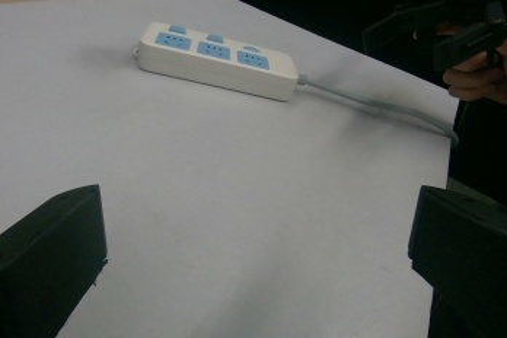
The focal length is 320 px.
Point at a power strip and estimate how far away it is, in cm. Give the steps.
Location: (181, 53)
Edge pixels: (138, 42), (297, 78)
Size in pixels = sqrt((297 - 138)^2 + (78 - 42)^2) = 163 px
Actual size: about 16.2 cm
Depth = focal length * actual size / size in pixels = 320 * 16.2 / 163 = 31.8 cm
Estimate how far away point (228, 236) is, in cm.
19.5
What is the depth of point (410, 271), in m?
0.209
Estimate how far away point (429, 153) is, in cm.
33.6
